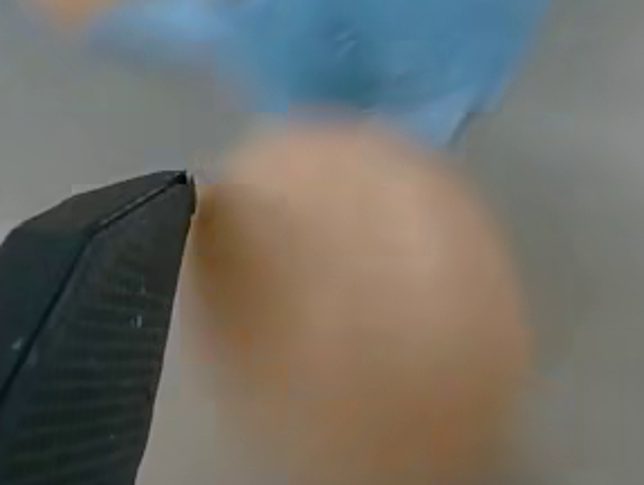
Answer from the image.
Let me know whether the surface at (86, 310) is farther from the camera than 10 cm. Reply YES or NO.
Answer:
NO
the surface at (117, 207) or the surface at (378, 66) nearer to camera
Answer:
surface at (117, 207)
Report the depth value at the surface at (436, 277). Use cm. Just the number.
Answer:
9.7
What distance separates the surface at (283, 25) from the camera in cm? Just the number.
Answer:
14.6
